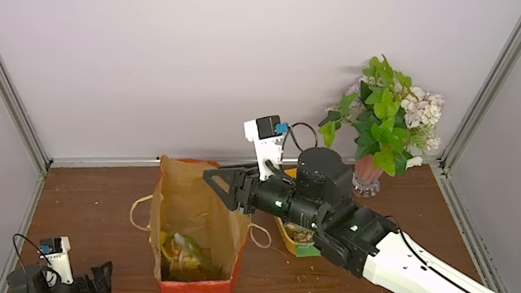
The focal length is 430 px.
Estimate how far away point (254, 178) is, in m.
0.604
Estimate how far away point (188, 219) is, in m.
1.039
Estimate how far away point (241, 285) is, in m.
0.992
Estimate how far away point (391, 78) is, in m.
0.932
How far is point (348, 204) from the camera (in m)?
0.578
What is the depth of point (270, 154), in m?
0.624
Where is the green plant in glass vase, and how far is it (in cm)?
(385, 110), 88.8 cm
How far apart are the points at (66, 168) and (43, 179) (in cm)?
8.4
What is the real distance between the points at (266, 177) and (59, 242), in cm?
42.6
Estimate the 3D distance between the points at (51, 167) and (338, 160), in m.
0.965
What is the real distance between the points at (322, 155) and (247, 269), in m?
0.516
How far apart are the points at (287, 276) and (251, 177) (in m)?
0.464
